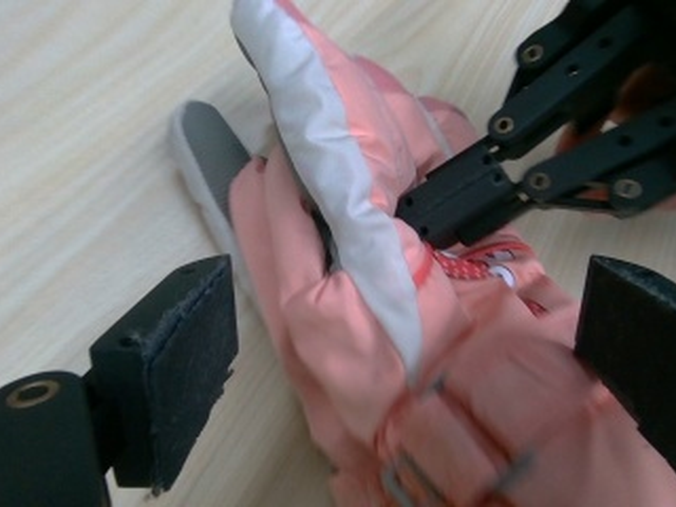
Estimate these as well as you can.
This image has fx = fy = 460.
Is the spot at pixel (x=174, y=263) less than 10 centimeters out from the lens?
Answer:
No
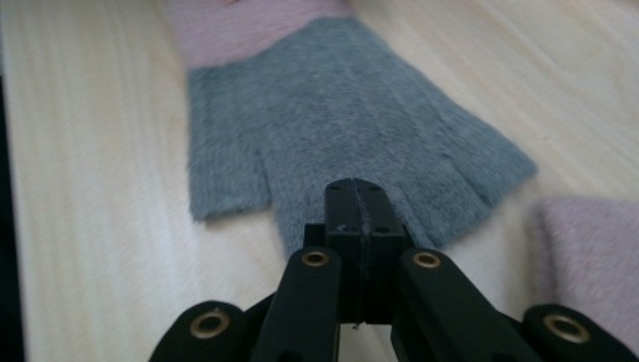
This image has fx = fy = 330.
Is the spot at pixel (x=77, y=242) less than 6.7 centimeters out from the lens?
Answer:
No
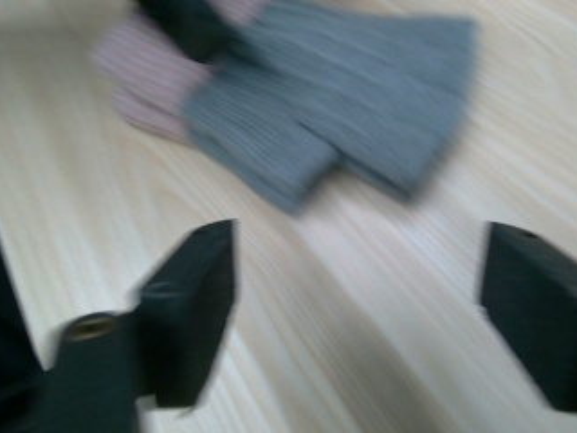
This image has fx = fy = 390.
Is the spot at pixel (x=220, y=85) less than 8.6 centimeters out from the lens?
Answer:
No
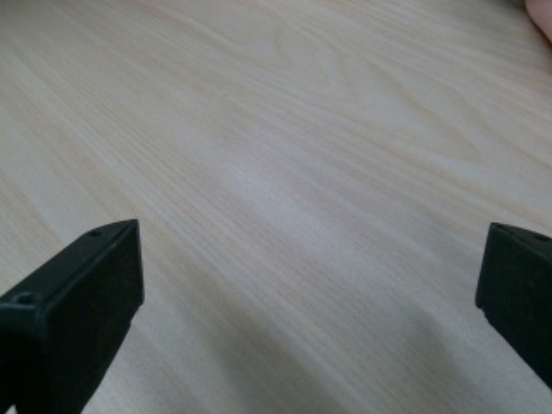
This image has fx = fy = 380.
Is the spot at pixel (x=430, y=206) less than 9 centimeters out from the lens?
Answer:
No
